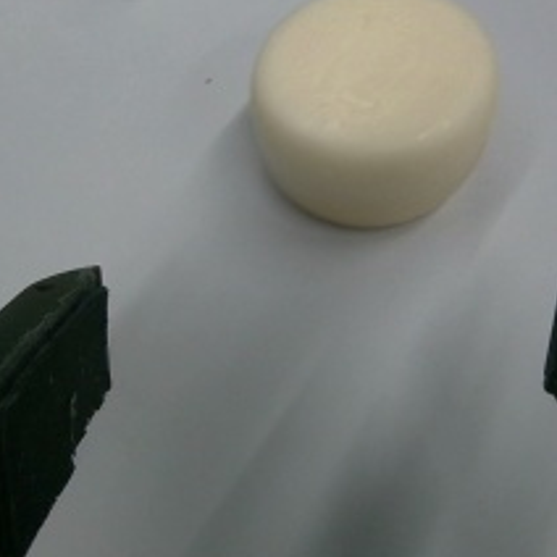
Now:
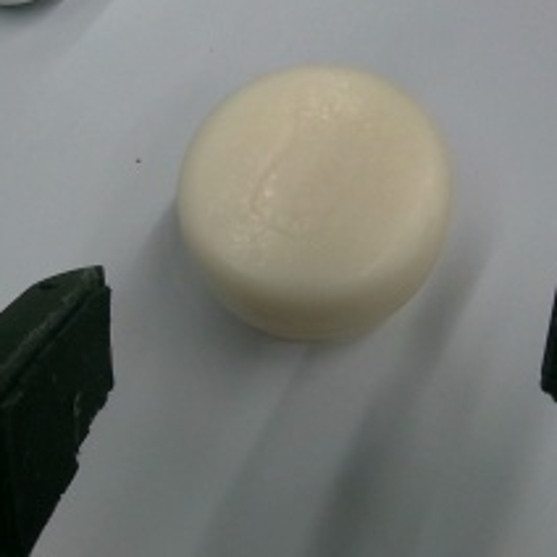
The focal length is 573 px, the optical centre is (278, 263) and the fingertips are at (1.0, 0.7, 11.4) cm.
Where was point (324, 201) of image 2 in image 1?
[385, 82]
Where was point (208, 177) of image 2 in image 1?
[283, 62]
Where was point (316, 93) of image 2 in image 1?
[380, 2]
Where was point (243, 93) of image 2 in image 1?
[316, 2]
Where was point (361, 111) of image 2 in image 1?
[420, 16]
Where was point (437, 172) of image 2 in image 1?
[487, 69]
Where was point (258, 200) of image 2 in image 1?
[327, 80]
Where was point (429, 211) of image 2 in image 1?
[479, 97]
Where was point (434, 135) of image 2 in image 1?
[484, 43]
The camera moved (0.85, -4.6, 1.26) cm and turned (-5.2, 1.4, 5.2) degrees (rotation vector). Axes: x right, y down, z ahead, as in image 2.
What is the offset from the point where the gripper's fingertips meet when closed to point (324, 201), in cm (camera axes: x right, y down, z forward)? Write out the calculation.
In image 1: (385, 82)
Lens distortion: small
With the camera's turn undone = (385, 82) rotated by (5.2, -1.4, -5.2) degrees = (354, 15)
Disparity in y = 15 − 201 = -186 px
Pixels from centre = 15 − 263 = -248 px
Depth = (focal length × move down − pixels from centre × move ahead) / disparity = (573 × (-4.6) − (-248) × 1.26) / (-186) = (-2635.8 − (-312.48)) / (-186) = -2323.32 / (-186) = 12.5 cm
Right of the camera = (x − centre x) × depth / focal length = (324 − 278) × 12.5 / 573 = 1.0 cm
Down from the camera = (y − centre y) × depth / focal length = (201 − 263) × 12.5 / 573 = -1.4 cm
From the fingertips = (right, down, depth) − fingertips = (1.0, -1.4, 12.5) − (1.0, 0.7, 11.4) = (0.0, -2.1, 1.1) cm
Between the fingers? no
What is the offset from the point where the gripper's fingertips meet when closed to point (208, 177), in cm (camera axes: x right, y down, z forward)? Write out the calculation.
In image 1: (283, 62)
Lens distortion: small
With the camera's turn undone = (283, 62) rotated by (5.2, -1.4, -5.2) degrees = (248, 2)
Disparity in y = 2 − 177 = -175 px
Pixels from centre = 2 − 263 = -261 px
Depth = (focal length × move down − pixels from centre × move ahead) / disparity = (573 × (-4.6) − (-261) × 1.26) / (-175) = (-2635.8 − (-328.86)) / (-175) = -2306.94 / (-175) = 13.2 cm
Right of the camera = (x − centre x) × depth / focal length = (208 − 278) × 13.2 / 573 = -1.6 cm
Down from the camera = (y − centre y) × depth / focal length = (177 − 263) × 13.2 / 573 = -2.0 cm
From the fingertips = (right, down, depth) − fingertips = (-1.6, -2.0, 13.2) − (1.0, 0.7, 11.4) = (-2.6, -2.7, 1.8) cm
Between the fingers? no
